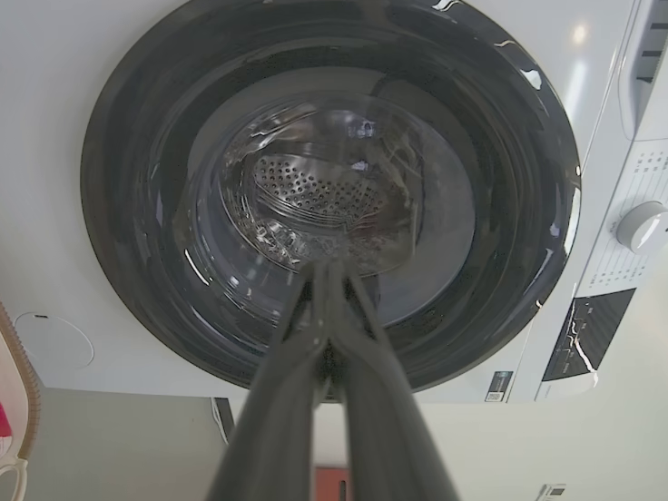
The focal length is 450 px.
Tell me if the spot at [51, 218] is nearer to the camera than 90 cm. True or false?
True
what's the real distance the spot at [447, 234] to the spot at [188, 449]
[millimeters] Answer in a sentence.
The spot at [447, 234] and the spot at [188, 449] are 1131 mm apart.
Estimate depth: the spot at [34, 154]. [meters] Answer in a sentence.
The distance between the lens and the spot at [34, 154] is 0.443 m.
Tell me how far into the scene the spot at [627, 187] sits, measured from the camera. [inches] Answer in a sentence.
The spot at [627, 187] appears at a camera distance of 17.0 in.
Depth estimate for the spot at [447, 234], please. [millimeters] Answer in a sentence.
From the viewpoint of this photo, the spot at [447, 234] is 482 mm away.
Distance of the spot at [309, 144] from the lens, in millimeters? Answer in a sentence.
In this image, the depth of the spot at [309, 144] is roughly 454 mm.
